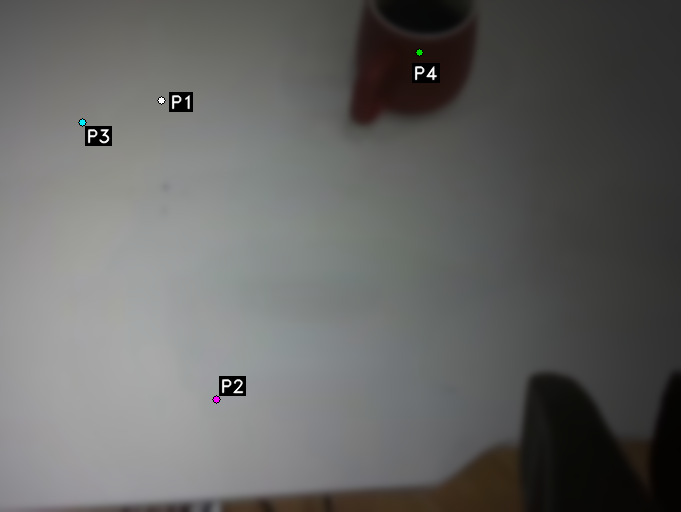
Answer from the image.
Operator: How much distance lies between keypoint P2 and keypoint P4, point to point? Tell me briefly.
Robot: About 282 mm.
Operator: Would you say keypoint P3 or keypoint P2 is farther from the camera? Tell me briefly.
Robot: Keypoint P3 lies farther out.
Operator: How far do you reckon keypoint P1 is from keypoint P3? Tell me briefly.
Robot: roughly 65 mm
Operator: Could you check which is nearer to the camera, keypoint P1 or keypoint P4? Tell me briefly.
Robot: That would be keypoint P4.
